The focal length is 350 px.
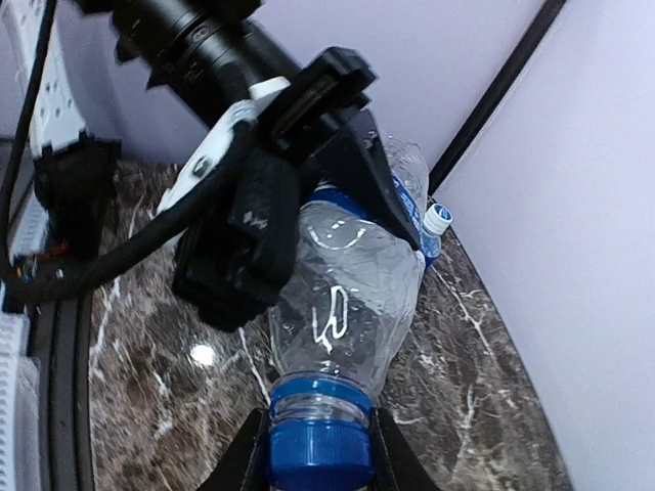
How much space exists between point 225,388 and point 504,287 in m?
0.587

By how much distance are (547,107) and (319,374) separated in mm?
738

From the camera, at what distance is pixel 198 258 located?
78 millimetres

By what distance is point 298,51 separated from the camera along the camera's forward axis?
0.523 meters

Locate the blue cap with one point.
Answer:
[319, 450]

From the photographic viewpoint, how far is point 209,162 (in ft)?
0.288

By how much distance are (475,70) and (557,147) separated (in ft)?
0.782

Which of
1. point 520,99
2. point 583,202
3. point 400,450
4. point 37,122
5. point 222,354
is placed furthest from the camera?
point 520,99

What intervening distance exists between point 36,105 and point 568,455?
38.16 inches

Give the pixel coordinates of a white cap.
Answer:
[438,217]

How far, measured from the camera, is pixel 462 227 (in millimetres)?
785

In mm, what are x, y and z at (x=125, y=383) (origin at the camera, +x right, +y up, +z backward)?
(-210, -149, -322)

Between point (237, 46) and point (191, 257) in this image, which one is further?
point (237, 46)

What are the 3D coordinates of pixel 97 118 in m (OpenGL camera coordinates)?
(-0.388, 0.226, -0.506)

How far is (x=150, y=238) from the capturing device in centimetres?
7.2

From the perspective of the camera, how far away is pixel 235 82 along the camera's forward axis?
0.449ft

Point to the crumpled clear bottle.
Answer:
(348, 297)

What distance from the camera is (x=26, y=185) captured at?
41.0 cm

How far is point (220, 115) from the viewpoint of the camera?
14.7cm

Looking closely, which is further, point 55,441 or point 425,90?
point 425,90
